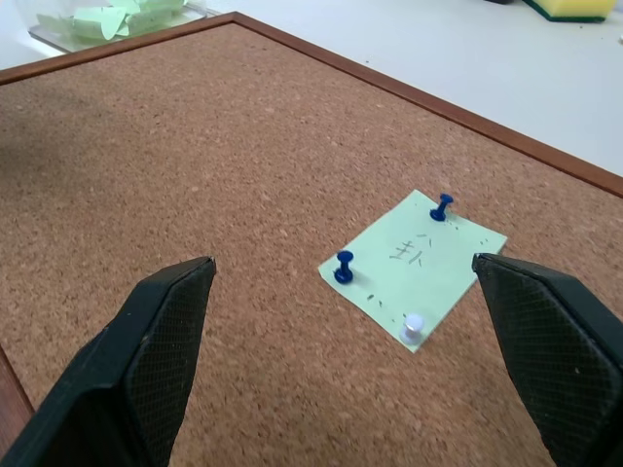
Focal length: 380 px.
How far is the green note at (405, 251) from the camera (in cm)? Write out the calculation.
Real size ≈ 5.1 cm
Opposite edges: (372, 224), (462, 297)
Size in pixels = √((462 − 372)² + (297 − 224)²) = 116 px
Depth = focal length × real size ÷ size in pixels = 380 × 5.1 ÷ 116 = 16.7 cm
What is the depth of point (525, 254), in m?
0.173
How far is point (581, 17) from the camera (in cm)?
44.2
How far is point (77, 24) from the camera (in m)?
0.322
